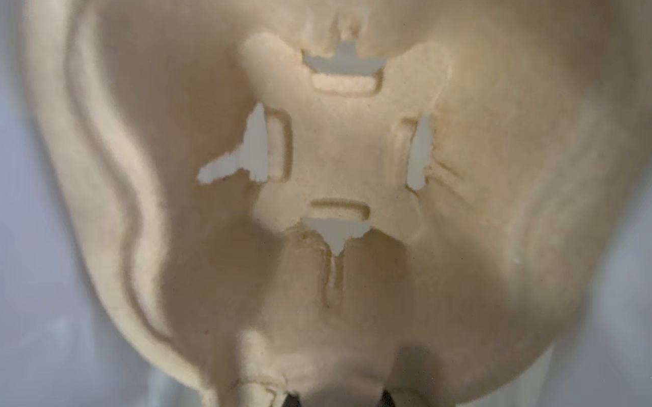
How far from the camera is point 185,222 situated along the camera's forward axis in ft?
0.290

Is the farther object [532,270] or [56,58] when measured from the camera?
[532,270]

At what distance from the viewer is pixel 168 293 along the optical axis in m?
0.087

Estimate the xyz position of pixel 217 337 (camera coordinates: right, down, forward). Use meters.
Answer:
(-0.028, 0.033, 0.089)

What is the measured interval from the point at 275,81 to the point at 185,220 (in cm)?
4.2

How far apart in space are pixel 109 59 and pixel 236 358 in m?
0.069

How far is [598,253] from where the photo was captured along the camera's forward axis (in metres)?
0.079

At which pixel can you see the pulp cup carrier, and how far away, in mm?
[342, 151], 100 mm

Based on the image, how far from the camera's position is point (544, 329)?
8.2 cm

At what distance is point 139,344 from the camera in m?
0.085

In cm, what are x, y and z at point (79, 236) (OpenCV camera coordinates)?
(-5.6, 0.7, 8.0)

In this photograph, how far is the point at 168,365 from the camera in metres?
0.085

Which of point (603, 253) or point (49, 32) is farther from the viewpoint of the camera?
point (603, 253)

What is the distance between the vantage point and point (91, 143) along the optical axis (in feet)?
0.227

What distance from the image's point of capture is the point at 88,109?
2.55 inches

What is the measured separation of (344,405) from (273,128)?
0.071 m

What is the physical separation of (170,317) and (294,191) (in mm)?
46
